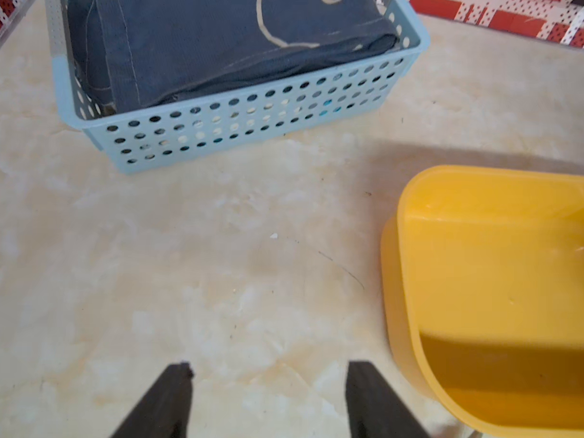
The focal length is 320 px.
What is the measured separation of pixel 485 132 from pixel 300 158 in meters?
0.204

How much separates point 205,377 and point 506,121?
383 mm

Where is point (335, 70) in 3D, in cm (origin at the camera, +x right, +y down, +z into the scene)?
(3.3, -10.8, 24.6)

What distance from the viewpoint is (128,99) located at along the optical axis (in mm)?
232

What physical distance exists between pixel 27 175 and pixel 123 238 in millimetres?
106

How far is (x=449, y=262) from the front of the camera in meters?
0.295

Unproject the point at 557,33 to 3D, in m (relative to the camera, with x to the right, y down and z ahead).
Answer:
(0.354, -0.235, 0.448)

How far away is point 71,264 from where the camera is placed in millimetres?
247

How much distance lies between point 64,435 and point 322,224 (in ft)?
0.771

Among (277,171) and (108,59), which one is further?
(277,171)

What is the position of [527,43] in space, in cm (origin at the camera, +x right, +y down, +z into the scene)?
(29.4, -20.8, 41.6)

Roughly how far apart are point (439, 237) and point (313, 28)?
199 mm

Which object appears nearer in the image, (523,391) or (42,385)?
(42,385)

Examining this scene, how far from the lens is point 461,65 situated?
1.265ft

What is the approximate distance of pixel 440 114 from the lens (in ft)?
1.166

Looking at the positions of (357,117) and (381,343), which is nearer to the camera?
(381,343)

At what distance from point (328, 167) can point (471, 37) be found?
10.44 inches

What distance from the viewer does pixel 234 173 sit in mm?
294

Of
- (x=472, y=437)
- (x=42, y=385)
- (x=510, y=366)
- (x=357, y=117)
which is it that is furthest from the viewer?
(x=357, y=117)

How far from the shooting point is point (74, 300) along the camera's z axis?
0.239 metres

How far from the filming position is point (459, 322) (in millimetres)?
279

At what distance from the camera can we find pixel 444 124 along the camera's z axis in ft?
1.150

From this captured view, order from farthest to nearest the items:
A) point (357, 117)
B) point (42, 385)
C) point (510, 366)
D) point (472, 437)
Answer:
point (357, 117)
point (510, 366)
point (472, 437)
point (42, 385)
